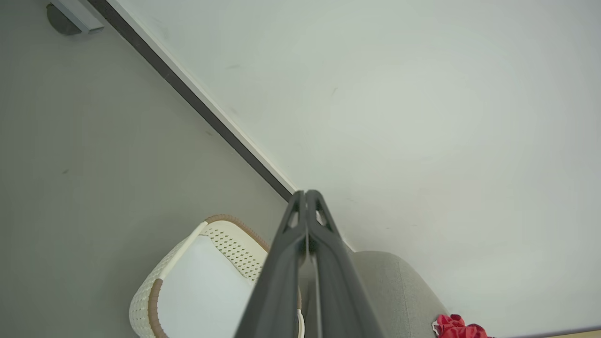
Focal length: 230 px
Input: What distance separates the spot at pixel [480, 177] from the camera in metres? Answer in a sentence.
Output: It's 0.699 m away.
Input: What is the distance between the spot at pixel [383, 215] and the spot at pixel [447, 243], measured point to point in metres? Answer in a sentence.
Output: The distance is about 0.298 m.
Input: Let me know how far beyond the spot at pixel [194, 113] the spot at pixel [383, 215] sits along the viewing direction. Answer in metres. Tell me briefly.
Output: Just about 0.159 m.
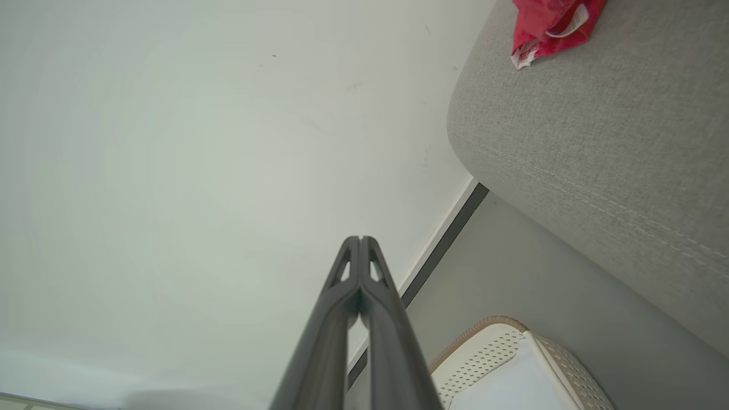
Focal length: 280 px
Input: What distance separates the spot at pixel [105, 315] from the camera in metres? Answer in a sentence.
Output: It's 0.751 m away.
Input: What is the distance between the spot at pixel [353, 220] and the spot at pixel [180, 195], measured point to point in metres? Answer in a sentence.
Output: The distance is about 0.411 m.
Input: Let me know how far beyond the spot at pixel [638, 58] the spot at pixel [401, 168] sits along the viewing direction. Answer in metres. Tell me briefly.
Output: Just about 0.531 m.
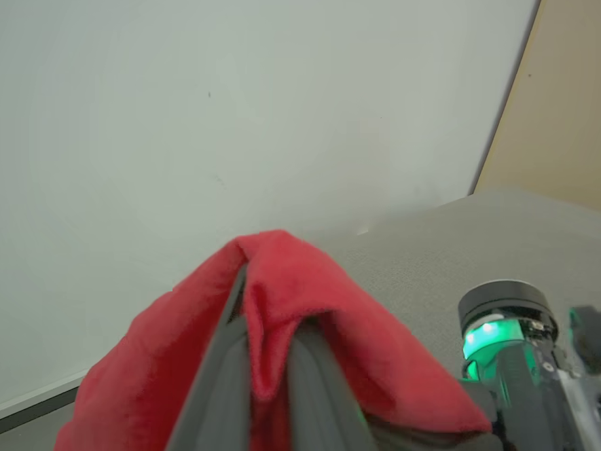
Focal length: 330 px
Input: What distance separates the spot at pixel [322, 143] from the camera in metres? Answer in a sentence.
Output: It's 0.879 m away.
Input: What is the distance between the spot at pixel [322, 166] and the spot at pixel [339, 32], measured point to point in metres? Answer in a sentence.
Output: The distance is about 0.308 m.
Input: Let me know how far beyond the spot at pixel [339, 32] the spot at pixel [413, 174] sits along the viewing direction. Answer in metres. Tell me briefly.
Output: Just about 0.494 m.
